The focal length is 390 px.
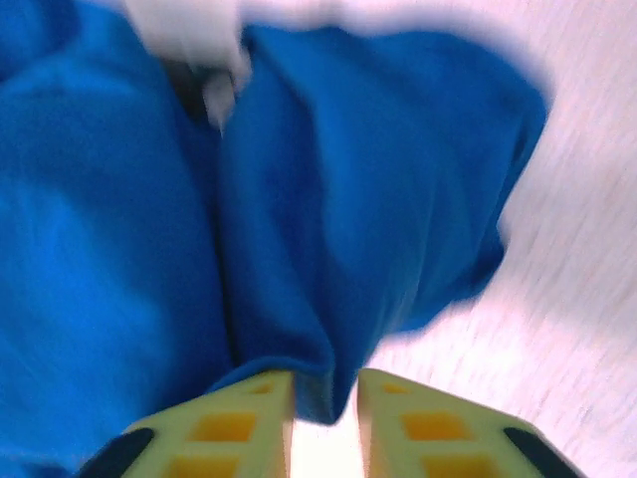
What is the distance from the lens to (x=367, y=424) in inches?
2.86

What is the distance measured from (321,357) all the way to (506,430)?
40 mm

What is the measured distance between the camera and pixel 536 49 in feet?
0.91

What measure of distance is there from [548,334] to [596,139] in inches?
5.31

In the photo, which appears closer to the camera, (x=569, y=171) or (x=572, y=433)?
(x=572, y=433)

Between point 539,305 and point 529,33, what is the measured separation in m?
0.20

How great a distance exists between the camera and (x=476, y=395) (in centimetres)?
22.3

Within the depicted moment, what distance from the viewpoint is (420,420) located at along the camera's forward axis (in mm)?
71

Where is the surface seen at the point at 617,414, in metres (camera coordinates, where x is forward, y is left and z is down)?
(0.214, -0.165, 0.095)

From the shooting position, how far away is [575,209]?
0.25 metres

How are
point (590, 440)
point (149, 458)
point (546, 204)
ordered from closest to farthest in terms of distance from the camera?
1. point (149, 458)
2. point (590, 440)
3. point (546, 204)

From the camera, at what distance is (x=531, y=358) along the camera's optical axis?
0.740 ft

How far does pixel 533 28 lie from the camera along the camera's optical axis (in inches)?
11.15

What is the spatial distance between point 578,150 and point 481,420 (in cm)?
25.6

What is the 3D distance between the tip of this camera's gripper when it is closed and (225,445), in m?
0.04

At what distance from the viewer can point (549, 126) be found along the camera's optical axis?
0.26 m

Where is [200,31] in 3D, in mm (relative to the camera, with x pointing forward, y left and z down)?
(310, 96, -170)

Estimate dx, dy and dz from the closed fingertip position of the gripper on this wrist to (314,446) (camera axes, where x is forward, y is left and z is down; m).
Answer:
(0.130, 0.005, 0.083)

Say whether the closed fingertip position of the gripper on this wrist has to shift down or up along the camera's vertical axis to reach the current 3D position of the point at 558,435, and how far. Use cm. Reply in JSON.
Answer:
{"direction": "down", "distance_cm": 7.2}

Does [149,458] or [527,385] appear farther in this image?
[527,385]

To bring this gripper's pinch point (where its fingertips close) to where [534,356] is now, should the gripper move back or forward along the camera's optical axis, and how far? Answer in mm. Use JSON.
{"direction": "forward", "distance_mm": 133}

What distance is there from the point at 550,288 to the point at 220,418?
0.747 ft

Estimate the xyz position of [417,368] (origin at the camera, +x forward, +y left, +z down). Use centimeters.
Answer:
(22.9, -5.8, 7.4)

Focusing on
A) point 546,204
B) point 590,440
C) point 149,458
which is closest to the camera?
point 149,458

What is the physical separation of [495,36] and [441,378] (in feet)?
0.81

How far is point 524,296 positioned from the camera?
235 mm
